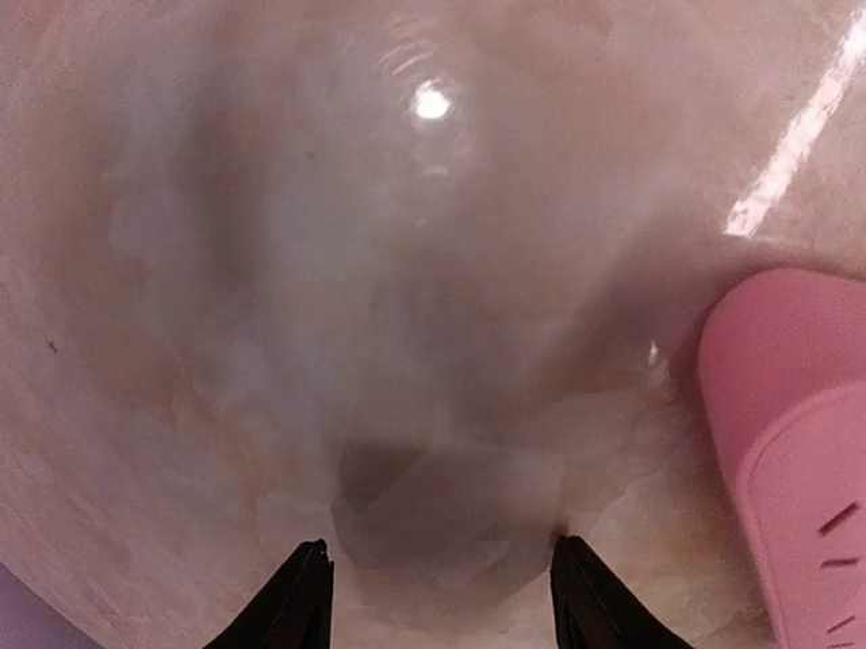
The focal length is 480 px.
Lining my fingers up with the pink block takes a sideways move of 44 millimetres to the right.
